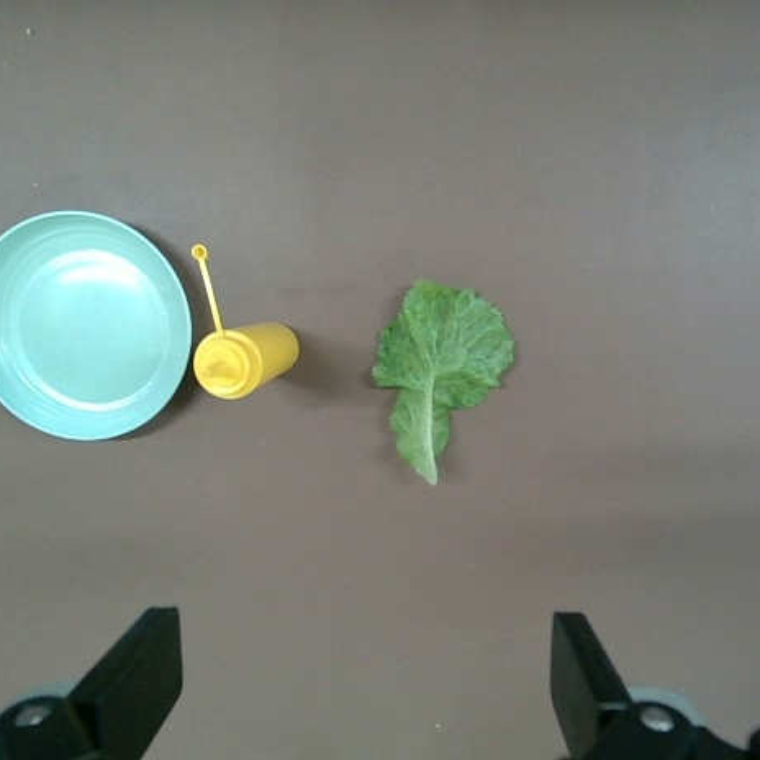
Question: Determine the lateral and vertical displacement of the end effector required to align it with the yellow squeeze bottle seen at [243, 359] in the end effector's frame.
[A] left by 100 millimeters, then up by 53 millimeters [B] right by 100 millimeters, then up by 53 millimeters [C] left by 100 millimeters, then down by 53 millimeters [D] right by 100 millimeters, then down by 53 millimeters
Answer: A

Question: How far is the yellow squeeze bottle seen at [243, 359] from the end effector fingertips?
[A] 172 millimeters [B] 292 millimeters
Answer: B

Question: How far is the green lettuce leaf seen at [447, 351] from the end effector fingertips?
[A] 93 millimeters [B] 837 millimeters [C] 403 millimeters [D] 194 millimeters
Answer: C

